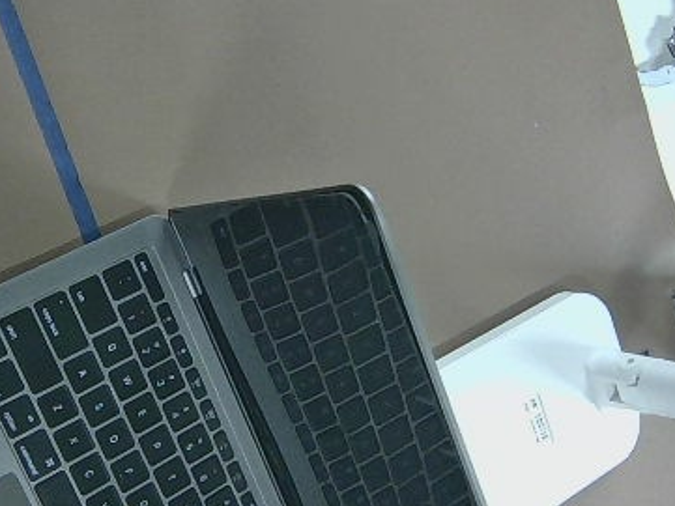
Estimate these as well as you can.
Seen from the camera, of point (462, 249) and point (86, 355) the further one is point (462, 249).
Point (631, 178) lies at roughly 63.1 cm from the camera.
In this image, the depth of point (545, 4) is roughly 59.4 cm.
In camera coordinates, point (617, 228) has a depth of 62.4 cm.
Along the camera's viewing axis, point (182, 224) is 44.8 cm out.
